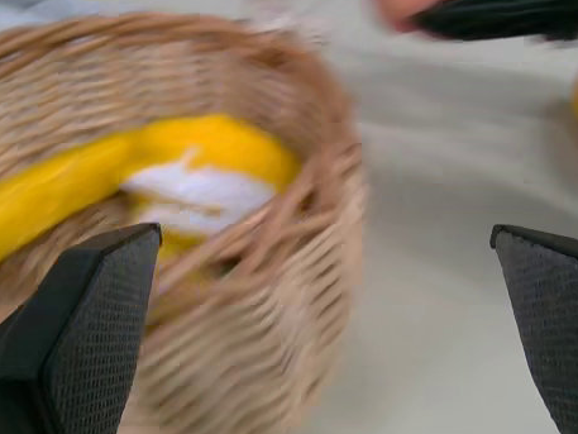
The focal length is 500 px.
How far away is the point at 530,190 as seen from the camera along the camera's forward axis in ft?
1.023

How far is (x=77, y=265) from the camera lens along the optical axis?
0.076 m

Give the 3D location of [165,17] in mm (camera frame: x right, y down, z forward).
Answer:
(-62, -100, 246)

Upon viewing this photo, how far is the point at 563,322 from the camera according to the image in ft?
0.263

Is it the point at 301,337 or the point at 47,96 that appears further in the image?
the point at 47,96

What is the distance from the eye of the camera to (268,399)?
0.557ft

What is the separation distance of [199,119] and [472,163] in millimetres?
185

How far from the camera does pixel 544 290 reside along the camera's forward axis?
0.282ft

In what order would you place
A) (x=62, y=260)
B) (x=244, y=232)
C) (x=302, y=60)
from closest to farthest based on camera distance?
(x=62, y=260) → (x=244, y=232) → (x=302, y=60)

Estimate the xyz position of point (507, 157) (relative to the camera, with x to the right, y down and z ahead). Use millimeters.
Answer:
(146, -40, 335)

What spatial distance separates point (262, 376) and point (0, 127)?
191mm

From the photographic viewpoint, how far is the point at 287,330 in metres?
0.155

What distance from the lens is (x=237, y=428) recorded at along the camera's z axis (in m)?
0.169

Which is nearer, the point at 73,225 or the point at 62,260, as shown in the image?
the point at 62,260

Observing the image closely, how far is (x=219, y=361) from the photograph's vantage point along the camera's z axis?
0.478 ft

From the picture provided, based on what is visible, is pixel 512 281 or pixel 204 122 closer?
pixel 512 281

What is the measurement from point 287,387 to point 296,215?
2.55 inches

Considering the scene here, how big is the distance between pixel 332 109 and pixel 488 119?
8.73 inches

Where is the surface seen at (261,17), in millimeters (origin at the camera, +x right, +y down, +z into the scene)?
(-12, -89, 218)

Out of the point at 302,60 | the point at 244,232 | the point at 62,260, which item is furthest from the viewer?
the point at 302,60

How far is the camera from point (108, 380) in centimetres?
7.5

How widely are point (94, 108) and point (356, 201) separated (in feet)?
0.594

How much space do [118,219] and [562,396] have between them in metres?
0.232
